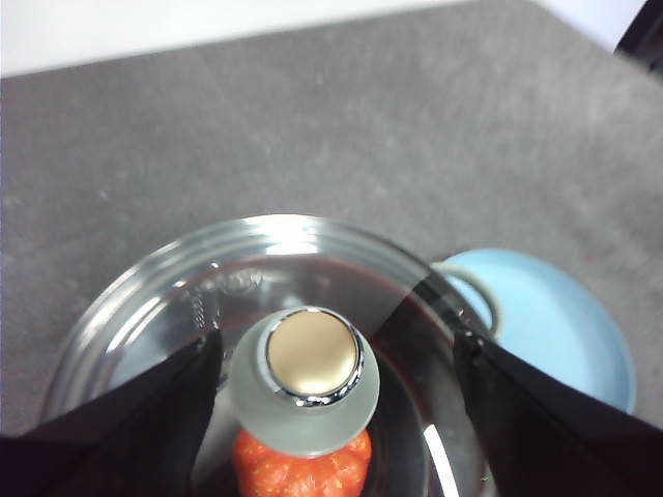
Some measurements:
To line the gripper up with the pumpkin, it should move 38 mm left and 126 mm down.
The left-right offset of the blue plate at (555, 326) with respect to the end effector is 211 mm right.
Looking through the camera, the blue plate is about 462 mm away.
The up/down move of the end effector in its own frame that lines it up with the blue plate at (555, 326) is 162 mm down.
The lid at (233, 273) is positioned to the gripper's left.
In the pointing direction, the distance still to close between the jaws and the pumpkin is 85 mm.
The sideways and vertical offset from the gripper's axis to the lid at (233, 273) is 70 mm left and 52 mm down.
